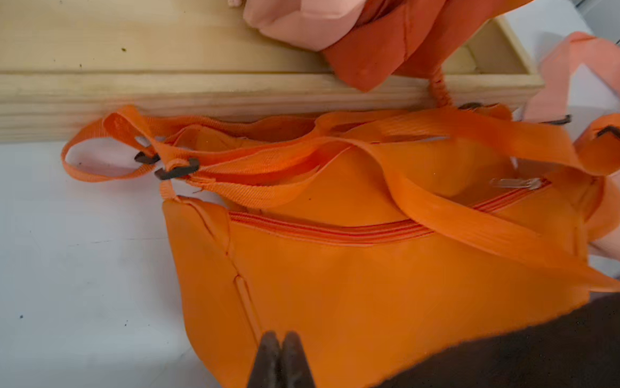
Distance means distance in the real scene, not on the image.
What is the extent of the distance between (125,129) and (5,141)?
0.292 feet

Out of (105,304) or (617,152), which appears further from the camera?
(617,152)

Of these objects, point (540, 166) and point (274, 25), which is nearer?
point (274, 25)

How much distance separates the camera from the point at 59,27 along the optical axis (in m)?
0.265

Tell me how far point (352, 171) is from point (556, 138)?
0.144 m

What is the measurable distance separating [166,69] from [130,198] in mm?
109

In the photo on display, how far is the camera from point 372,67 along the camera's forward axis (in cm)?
23.4

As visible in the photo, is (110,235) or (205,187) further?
(110,235)

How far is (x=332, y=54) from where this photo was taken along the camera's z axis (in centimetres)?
25.5

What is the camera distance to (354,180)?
26.5 cm

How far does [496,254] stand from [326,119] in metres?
0.152

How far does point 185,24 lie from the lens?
0.310m

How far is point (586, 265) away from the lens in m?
0.261

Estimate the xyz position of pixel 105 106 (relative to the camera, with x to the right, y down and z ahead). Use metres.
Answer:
(-0.136, -0.055, 0.223)

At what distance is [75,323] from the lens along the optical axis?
21.0 cm

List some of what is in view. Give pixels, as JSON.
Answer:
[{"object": "strap", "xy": [552, 367]}]

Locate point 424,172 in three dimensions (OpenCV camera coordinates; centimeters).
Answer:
(9.1, -1.8, 29.7)

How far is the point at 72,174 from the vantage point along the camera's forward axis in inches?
9.00
